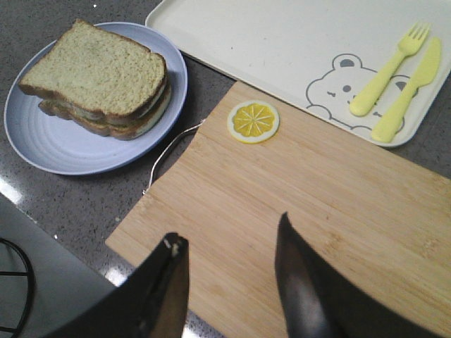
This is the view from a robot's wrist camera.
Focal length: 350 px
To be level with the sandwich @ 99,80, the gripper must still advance 299 mm.
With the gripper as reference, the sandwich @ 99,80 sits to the left.
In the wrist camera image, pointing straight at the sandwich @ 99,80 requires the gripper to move up.
